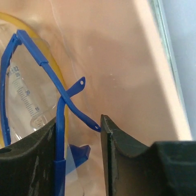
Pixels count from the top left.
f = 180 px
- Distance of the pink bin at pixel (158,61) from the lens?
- Around 0.102 metres
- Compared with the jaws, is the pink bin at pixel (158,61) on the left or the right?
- Right
